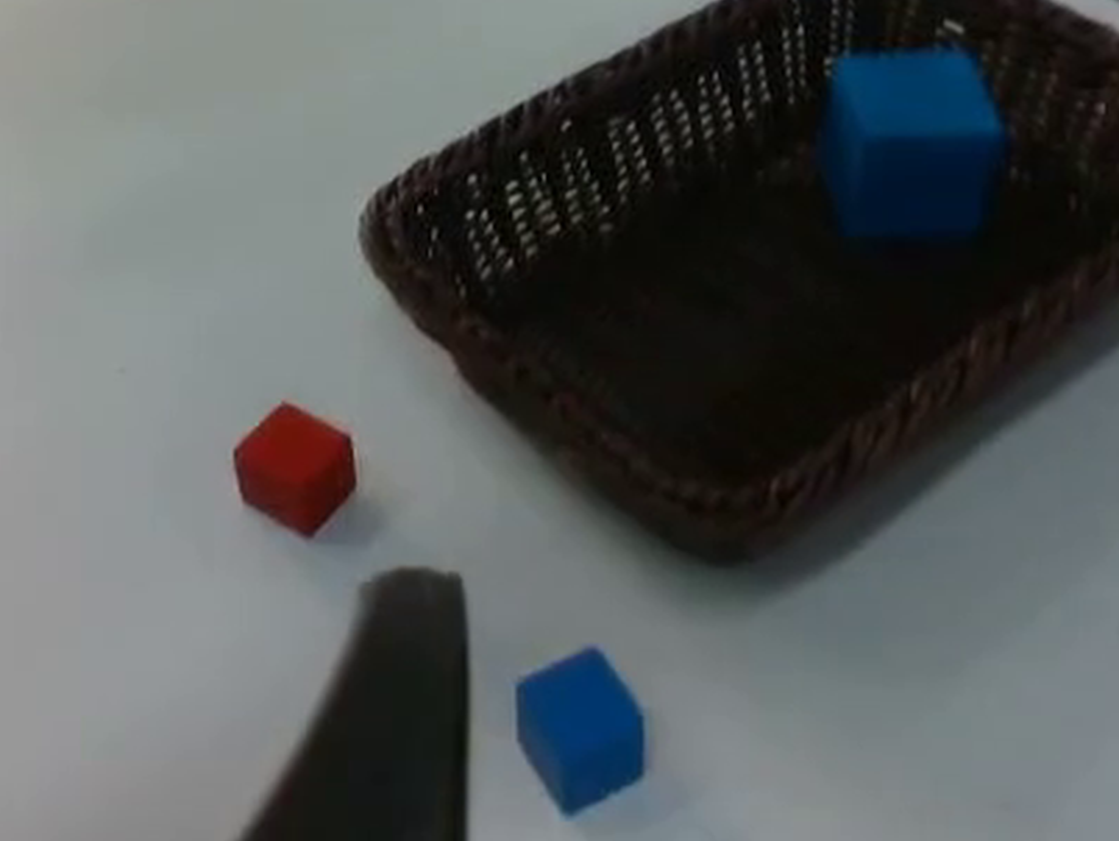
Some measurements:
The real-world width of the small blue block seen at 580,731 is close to 1.4 inches.
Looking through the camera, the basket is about 25.4 inches away.
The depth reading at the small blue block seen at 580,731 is 18.8 inches.
